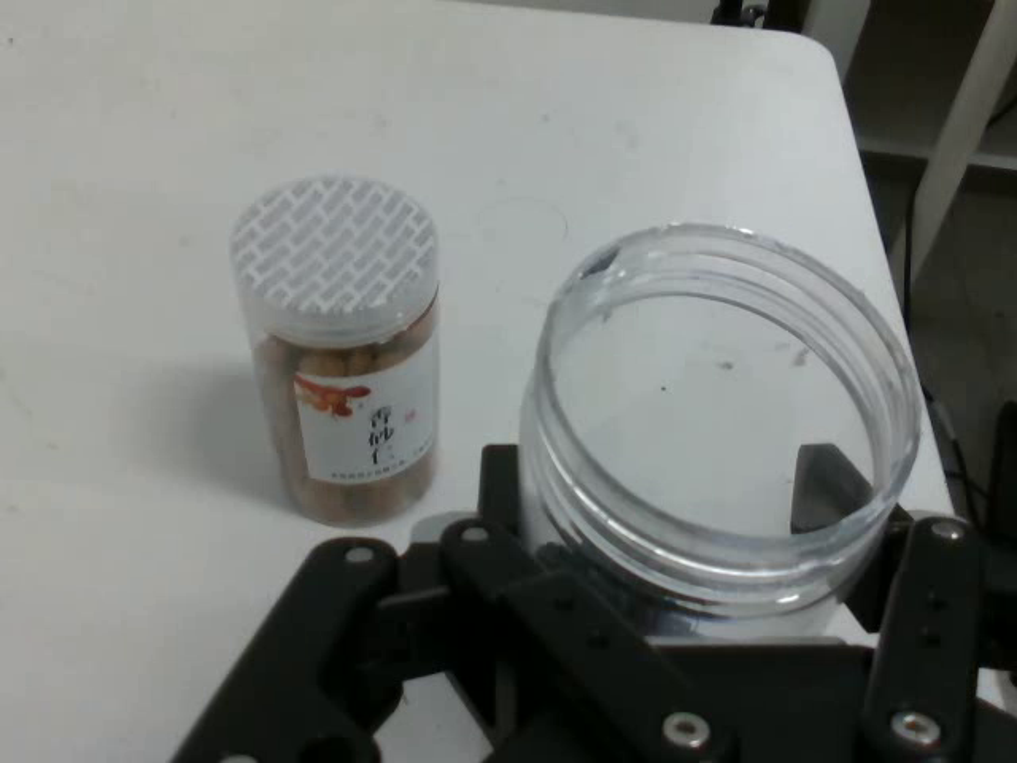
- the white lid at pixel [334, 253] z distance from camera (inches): 11.6
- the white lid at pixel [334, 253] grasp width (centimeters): 6.1
